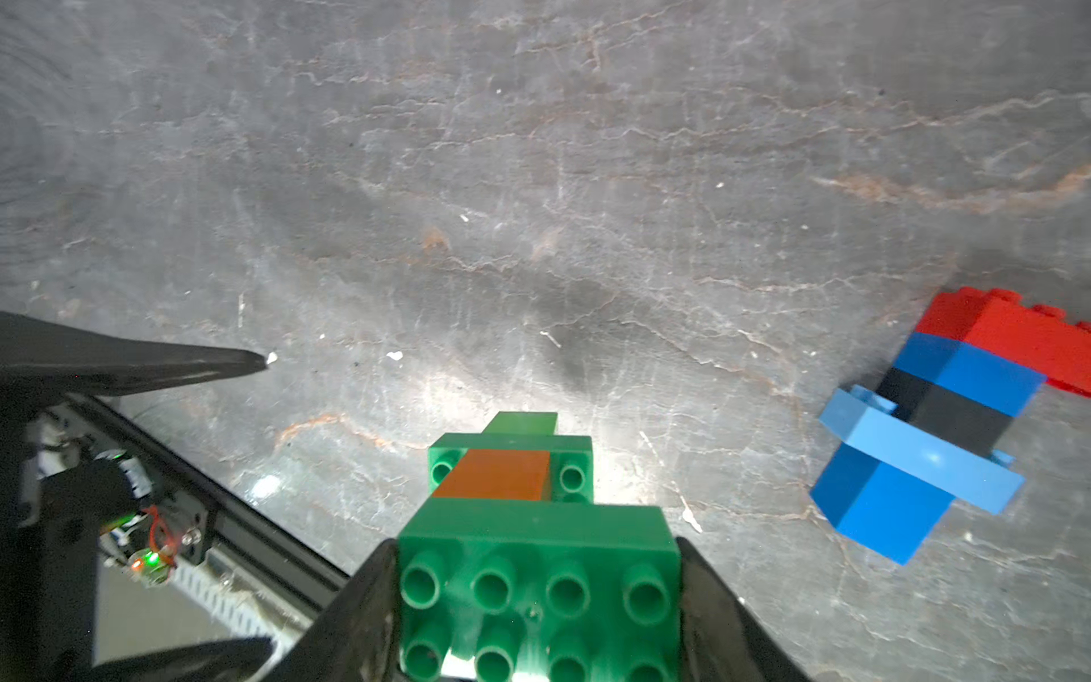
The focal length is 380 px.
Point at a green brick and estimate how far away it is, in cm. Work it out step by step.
Position in the image: (540, 586)
Edge pixels: (401, 590), (679, 590)
Span in the image = 679 - 401 = 278 px
True span ~ 6.0 cm
Distance = focal length * true span / span in the image = 380 * 6.0 / 278 = 8.2 cm
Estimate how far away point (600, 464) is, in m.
0.246
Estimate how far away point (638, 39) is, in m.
0.204
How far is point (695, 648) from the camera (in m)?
0.075
